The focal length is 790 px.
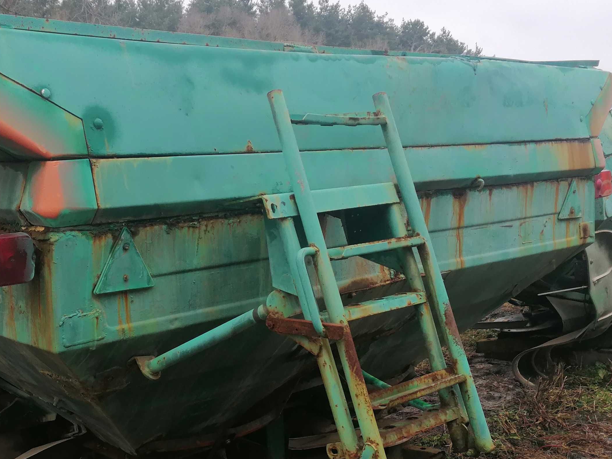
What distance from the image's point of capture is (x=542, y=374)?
17.6ft

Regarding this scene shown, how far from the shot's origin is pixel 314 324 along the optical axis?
2158 mm

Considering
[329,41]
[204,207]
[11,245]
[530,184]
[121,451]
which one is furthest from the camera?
[329,41]

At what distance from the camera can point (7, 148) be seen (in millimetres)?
1958

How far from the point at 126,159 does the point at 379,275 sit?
3.54ft

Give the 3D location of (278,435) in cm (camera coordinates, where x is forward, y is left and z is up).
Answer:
(325, 12, -86)

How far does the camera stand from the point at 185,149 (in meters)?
2.28

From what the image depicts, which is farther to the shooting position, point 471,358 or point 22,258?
point 471,358

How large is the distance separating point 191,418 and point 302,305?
76 cm

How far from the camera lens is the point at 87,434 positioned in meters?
3.07

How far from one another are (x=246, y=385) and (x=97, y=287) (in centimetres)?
83

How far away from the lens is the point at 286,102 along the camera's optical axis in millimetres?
2500

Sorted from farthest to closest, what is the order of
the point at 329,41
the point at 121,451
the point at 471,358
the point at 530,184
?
the point at 329,41 → the point at 471,358 → the point at 530,184 → the point at 121,451

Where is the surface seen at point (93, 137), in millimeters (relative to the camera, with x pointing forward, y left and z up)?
(2069, 565, 244)

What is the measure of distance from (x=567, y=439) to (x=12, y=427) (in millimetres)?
2849

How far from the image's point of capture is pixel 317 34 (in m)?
36.3

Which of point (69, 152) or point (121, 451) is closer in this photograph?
point (69, 152)

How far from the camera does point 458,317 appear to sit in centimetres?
378

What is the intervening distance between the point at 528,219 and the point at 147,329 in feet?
6.66

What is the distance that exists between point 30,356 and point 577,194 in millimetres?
2739

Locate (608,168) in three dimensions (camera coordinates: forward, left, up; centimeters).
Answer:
(507, -183, 37)

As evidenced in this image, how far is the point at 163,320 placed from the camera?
222cm

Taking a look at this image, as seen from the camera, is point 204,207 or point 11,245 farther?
point 204,207
